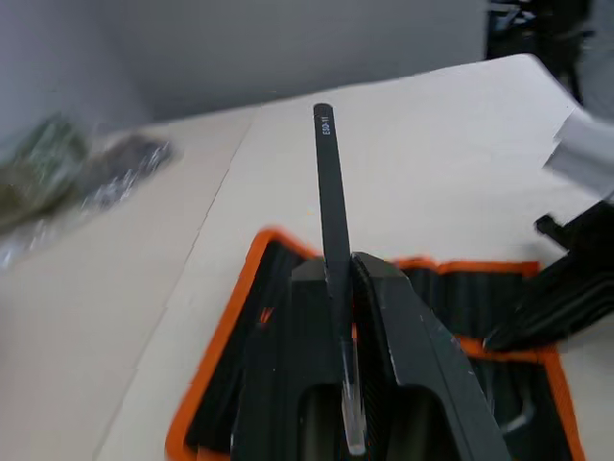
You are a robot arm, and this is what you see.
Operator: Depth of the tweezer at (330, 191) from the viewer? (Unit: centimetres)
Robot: 11.0 cm
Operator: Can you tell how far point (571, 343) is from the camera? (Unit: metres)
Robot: 0.203 m
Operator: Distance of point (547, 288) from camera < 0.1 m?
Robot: No
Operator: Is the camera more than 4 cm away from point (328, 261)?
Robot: Yes
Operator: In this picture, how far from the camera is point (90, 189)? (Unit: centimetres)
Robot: 48.0 cm
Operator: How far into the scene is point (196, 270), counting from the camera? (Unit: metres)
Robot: 0.327 m
